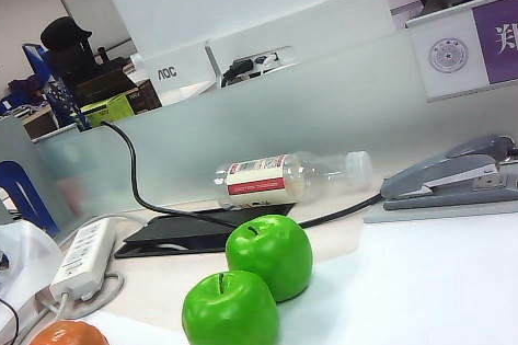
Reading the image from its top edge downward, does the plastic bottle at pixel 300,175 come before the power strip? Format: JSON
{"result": "yes"}

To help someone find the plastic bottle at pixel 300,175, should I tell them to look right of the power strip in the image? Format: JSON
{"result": "yes"}

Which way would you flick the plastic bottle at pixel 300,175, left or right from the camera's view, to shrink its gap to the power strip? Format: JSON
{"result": "left"}

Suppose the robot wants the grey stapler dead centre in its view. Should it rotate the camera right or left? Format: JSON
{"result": "right"}

